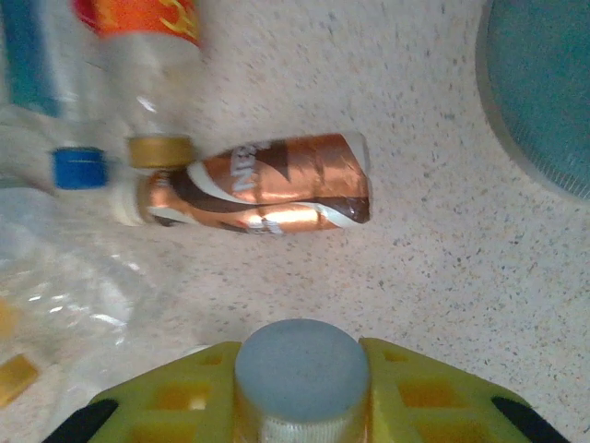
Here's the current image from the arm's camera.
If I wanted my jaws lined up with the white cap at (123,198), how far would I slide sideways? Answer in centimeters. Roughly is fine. left 11 cm
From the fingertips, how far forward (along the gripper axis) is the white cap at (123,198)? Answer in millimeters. around 144 mm
